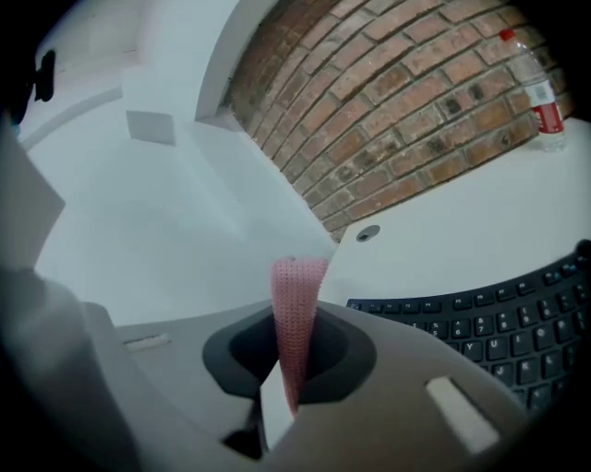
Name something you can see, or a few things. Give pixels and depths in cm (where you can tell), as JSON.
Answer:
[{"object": "black keyboard", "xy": [489, 318]}, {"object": "pink cloth", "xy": [295, 313], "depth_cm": 7.2}, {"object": "red cap", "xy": [507, 35]}]

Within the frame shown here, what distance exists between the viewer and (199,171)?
1.329 ft

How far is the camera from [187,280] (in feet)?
1.158

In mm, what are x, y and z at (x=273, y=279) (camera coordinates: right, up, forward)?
(-12, -26, 73)

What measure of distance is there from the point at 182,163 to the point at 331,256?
693mm

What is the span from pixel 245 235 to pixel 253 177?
0.203 meters

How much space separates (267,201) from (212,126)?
0.371 metres

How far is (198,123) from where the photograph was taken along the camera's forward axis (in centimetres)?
37.7

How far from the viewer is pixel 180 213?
38.4 centimetres

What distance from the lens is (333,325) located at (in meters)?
0.068

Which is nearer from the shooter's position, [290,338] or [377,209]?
[290,338]

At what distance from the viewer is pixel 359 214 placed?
16.47 inches

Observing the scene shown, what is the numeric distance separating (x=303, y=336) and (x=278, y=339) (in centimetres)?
1.8

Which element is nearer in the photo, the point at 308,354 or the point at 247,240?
the point at 308,354

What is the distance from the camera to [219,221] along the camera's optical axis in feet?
1.362

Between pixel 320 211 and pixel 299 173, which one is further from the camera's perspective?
pixel 320 211

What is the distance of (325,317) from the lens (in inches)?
2.98

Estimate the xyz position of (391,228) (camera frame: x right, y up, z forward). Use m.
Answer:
(0.216, 0.009, 0.277)
